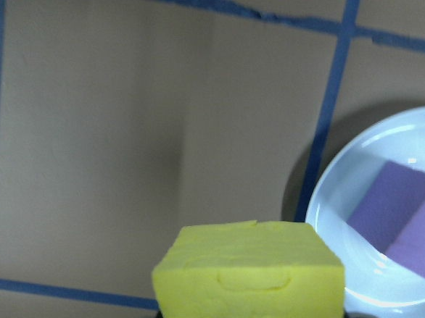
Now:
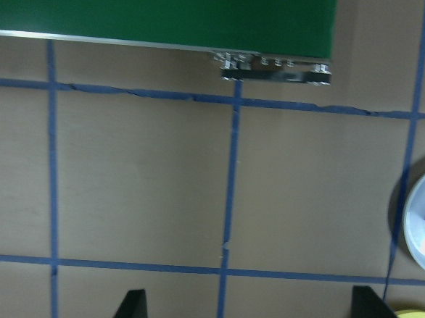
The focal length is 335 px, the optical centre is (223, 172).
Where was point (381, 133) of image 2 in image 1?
[282, 56]
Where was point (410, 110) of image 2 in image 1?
[339, 18]
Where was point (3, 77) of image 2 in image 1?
out of view
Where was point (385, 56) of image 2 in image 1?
out of view
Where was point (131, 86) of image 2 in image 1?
out of view
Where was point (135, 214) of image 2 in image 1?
out of view
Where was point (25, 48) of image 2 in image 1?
out of view
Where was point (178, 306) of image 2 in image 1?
out of view
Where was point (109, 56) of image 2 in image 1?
out of view
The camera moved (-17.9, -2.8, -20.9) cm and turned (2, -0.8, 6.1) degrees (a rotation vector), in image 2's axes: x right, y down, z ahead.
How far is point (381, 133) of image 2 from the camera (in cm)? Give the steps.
Match in image 1: (282, 56)
Lens distortion: small
Corrected for the turn = (282, 56) rotated by (-2, 0.8, -6.1) degrees = (274, 63)
Disparity in x = 274 - 381 = -107 px
Pixels from centre = 274 - 223 = 51 px
Depth = (focal length * move right - pixels from centre * move ahead) / disparity = (335 * (-17.9) - 51 * (-20.9)) / (-107) = (-5996.5 - (-1065.9)) / (-107) = -4930.6 / (-107) = 46.1 cm
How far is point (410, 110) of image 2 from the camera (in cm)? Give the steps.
Match in image 1: (339, 18)
Lens distortion: small
Corrected for the turn = (339, 18) rotated by (-2, 0.8, -6.1) degrees = (326, 20)
Disparity in y = 20 - 110 = -90 px
Pixels from centre = 20 - 172 = -152 px
Depth = (focal length * move down - pixels from centre * move ahead) / disparity = (335 * (-2.8) - (-152) * (-20.9)) / (-90) = (-938 - 3176.8) / (-90) = -4114.8 / (-90) = 45.7 cm
